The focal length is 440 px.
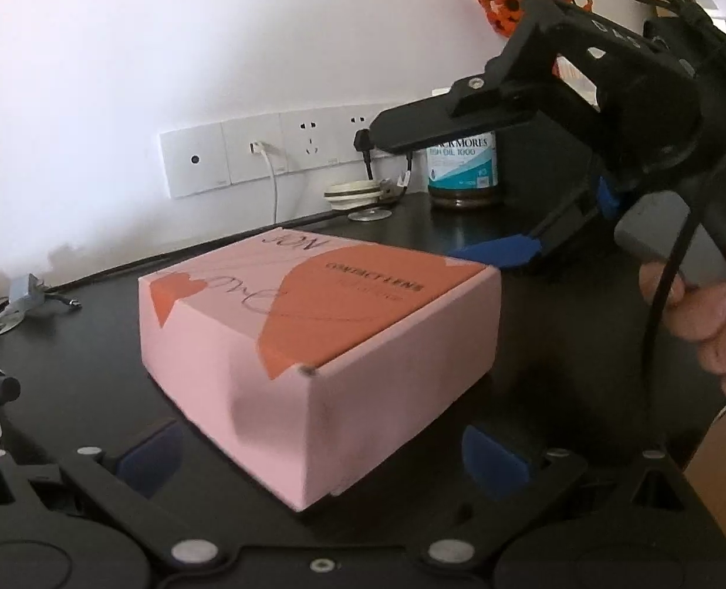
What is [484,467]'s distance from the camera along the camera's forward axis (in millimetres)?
119

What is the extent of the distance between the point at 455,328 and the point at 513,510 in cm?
11.2

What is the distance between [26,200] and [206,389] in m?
0.46

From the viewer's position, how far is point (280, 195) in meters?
0.60

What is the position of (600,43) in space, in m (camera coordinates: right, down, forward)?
(0.075, -0.078, 0.105)

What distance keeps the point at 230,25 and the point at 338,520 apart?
0.60 meters

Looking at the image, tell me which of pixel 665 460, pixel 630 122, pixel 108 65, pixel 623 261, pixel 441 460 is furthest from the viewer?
pixel 108 65

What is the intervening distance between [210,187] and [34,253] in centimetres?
25.3

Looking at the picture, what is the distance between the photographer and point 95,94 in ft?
1.43

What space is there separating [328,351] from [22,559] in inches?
4.20

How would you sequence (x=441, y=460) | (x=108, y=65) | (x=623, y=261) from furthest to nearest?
(x=108, y=65), (x=623, y=261), (x=441, y=460)

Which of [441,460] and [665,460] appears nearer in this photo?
[665,460]

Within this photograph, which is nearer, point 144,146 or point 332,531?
point 332,531

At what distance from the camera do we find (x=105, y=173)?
47.1 centimetres

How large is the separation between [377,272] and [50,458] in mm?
193

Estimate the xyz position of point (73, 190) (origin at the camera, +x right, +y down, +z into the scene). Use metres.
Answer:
(-0.359, -0.138, 0.452)

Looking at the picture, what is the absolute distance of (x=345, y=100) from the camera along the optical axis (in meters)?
0.62

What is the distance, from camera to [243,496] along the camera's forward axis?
15.5 centimetres

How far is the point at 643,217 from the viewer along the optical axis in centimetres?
14.7

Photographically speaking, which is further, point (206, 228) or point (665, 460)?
point (206, 228)

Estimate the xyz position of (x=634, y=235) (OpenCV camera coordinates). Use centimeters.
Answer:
(11.0, -2.5, 15.1)

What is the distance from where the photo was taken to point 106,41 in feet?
1.38

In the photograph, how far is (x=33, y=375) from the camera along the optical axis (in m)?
0.25
